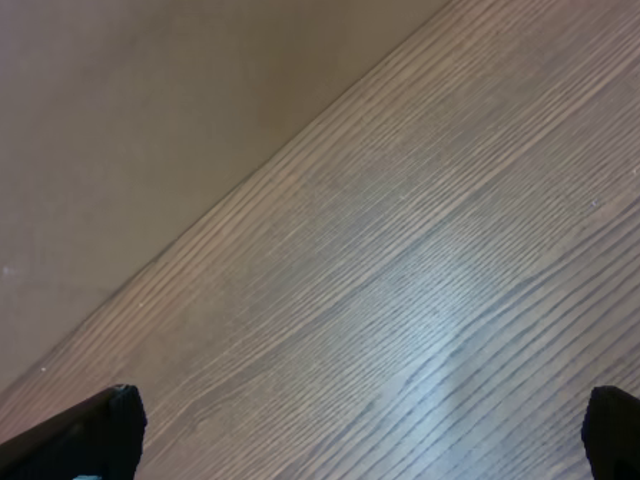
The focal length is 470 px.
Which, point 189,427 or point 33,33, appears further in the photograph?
point 189,427

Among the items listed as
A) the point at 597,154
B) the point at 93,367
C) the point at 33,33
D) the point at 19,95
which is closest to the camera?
the point at 33,33

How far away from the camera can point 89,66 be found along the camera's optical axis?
1.013ft

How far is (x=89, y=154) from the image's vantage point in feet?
1.19

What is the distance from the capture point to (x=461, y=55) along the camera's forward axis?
1.435ft

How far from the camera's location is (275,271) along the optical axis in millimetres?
457

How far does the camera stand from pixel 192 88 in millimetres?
367

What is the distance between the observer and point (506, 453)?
0.35m

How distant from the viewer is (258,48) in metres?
0.37

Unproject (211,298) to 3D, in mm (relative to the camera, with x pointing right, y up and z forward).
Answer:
(-108, -59, 478)

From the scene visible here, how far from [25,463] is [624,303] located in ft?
1.28

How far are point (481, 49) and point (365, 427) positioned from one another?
0.36 meters

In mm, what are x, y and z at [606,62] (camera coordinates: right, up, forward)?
(251, 156, 386)

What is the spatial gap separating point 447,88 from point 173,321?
1.174 ft

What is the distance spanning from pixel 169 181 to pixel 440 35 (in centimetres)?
29.6

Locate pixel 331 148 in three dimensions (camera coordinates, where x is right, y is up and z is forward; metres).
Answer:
(0.012, 0.091, 0.466)

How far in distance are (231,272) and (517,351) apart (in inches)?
10.97

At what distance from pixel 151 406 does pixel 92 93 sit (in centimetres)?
30.5

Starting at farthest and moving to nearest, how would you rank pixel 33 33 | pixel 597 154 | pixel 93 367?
pixel 93 367, pixel 597 154, pixel 33 33

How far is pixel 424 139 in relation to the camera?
0.43 meters

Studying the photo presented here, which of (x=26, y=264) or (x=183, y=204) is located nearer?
(x=26, y=264)

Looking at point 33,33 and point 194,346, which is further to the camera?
point 194,346

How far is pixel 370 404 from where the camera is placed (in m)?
0.40
